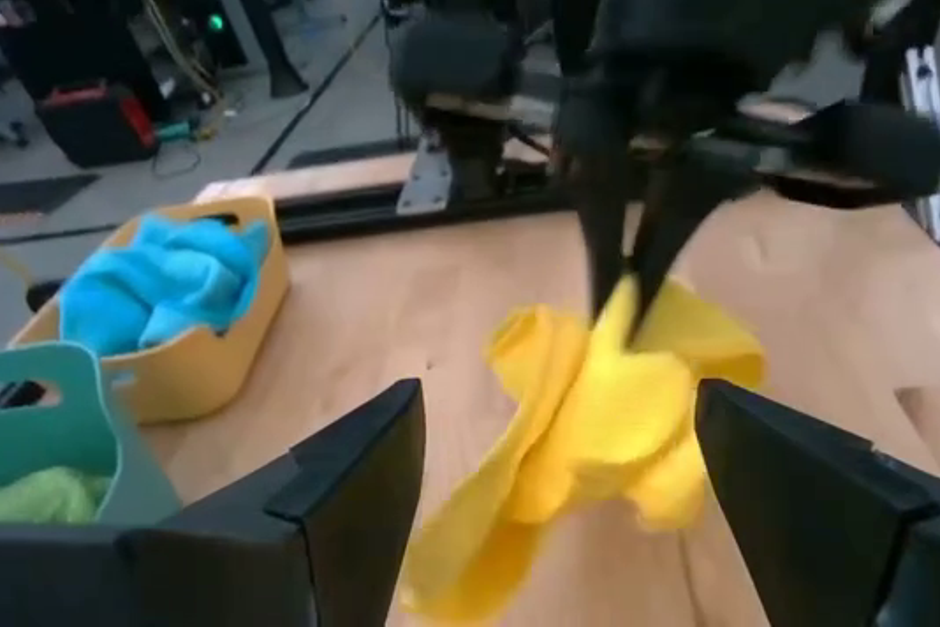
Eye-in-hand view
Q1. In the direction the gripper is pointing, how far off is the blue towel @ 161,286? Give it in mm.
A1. 304 mm

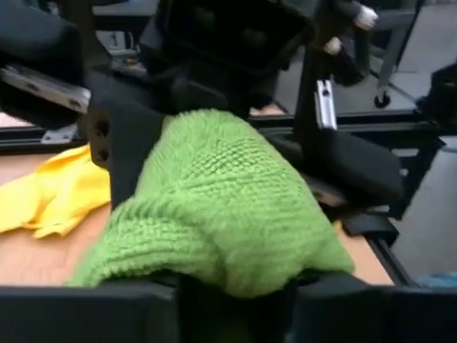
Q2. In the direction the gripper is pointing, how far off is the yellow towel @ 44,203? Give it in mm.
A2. 261 mm

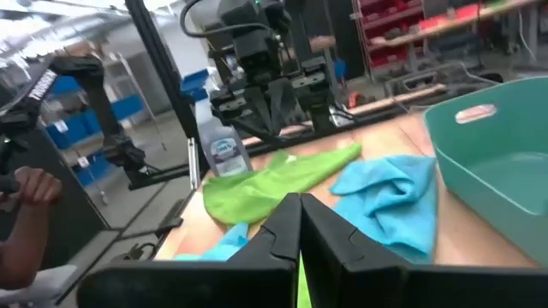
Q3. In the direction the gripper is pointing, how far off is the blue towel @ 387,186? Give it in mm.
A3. 270 mm

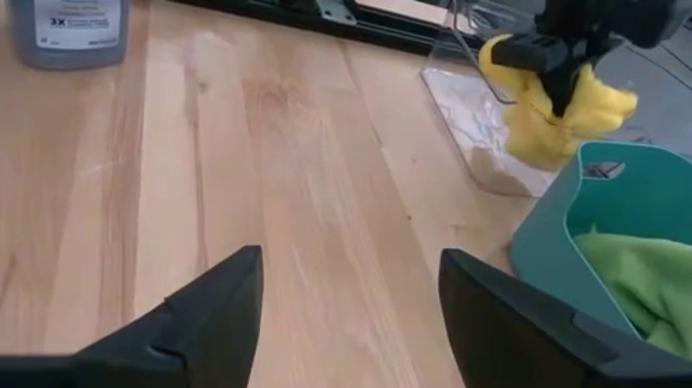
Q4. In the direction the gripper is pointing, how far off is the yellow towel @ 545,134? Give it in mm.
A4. 355 mm

